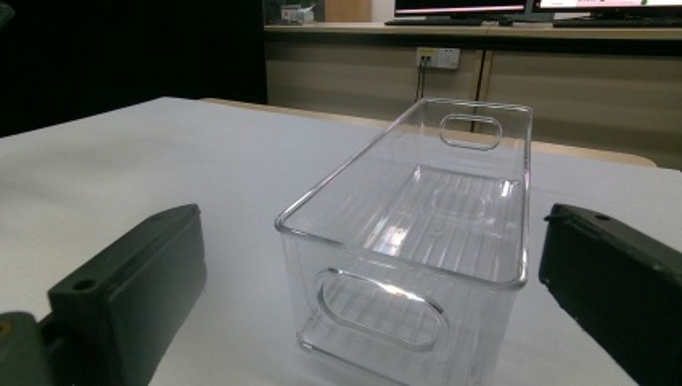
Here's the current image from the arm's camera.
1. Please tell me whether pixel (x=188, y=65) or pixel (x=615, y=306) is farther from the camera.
Pixel (x=188, y=65)
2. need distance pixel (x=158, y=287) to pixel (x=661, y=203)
About 38.7 centimetres
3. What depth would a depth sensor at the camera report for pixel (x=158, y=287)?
About 6.5 centimetres
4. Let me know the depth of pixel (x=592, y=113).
About 129.9 centimetres
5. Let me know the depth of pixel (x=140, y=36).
About 107.6 centimetres
